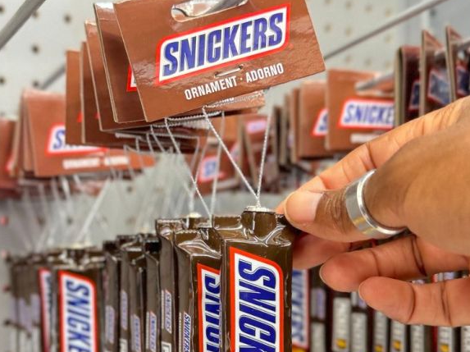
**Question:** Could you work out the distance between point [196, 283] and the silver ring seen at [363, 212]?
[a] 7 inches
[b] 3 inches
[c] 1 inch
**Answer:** b

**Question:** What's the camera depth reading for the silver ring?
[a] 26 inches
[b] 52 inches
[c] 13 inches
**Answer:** c

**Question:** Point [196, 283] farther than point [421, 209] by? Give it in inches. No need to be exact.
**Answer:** 3 inches

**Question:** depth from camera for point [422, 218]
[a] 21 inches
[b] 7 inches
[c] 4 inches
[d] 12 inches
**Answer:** d

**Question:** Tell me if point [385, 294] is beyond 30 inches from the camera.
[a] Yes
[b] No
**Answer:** b

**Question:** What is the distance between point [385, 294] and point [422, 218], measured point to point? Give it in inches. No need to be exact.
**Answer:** 3 inches

